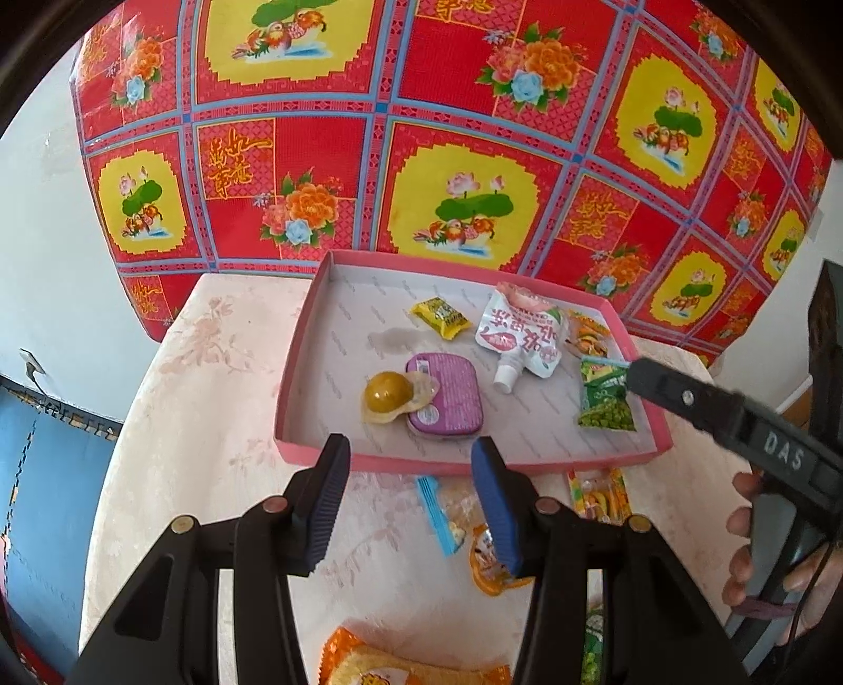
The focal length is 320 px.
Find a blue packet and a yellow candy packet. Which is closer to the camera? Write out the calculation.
Blue packet: pixel (440, 514), depth ≈ 16.5 cm
Yellow candy packet: pixel (440, 316), depth ≈ 23.8 cm
Depths: 16.5 < 23.8
Closer: blue packet
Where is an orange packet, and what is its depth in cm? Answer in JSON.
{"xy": [588, 332], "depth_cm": 26.0}
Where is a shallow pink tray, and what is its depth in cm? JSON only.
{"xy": [295, 369], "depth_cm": 18.8}
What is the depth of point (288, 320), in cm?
23.8
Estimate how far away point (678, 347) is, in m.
0.344
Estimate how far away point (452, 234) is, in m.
0.246
